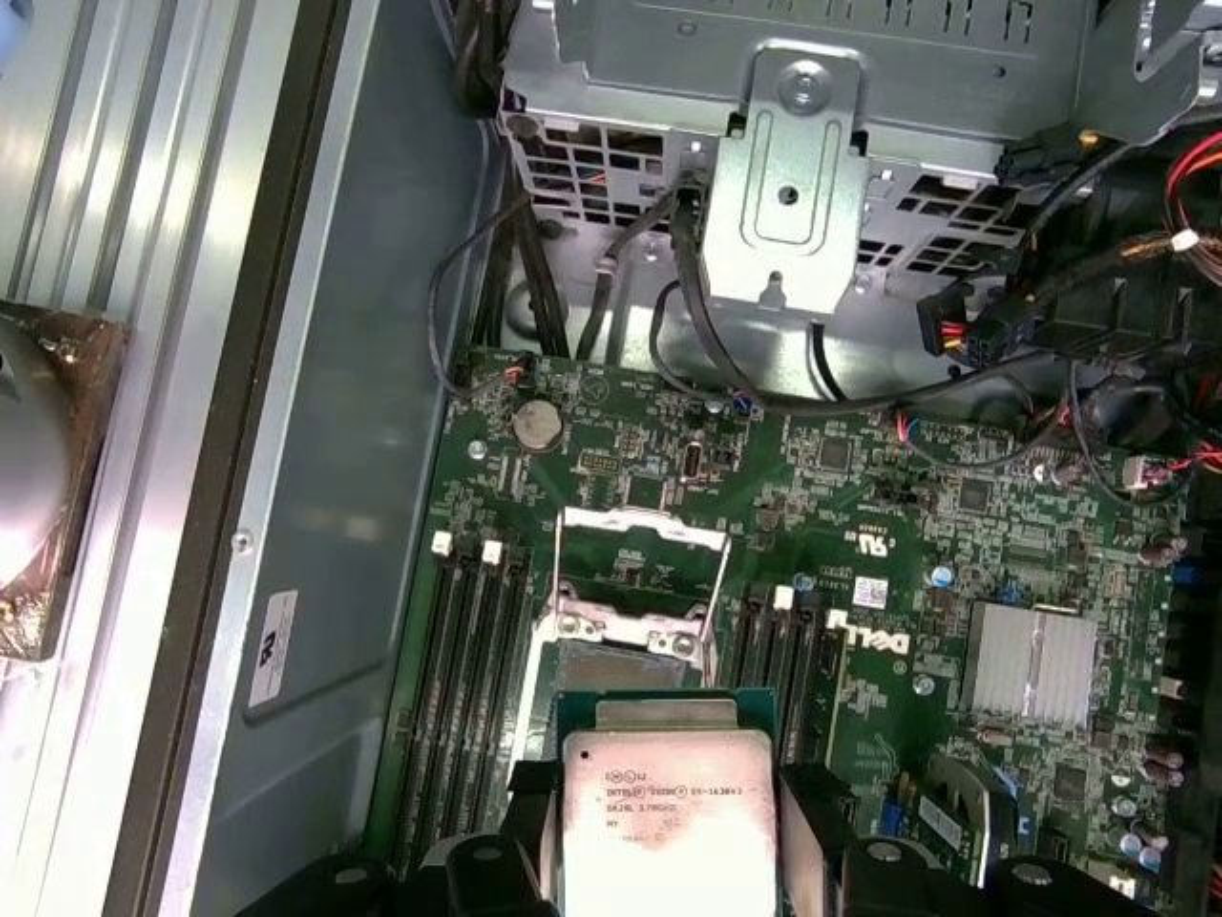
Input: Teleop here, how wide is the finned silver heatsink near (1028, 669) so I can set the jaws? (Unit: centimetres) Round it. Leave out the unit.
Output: 5
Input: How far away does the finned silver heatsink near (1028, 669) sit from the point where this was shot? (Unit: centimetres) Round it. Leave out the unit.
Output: 29
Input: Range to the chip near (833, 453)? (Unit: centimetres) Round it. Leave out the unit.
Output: 31
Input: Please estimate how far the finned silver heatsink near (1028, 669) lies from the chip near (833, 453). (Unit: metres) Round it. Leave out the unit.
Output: 0.11
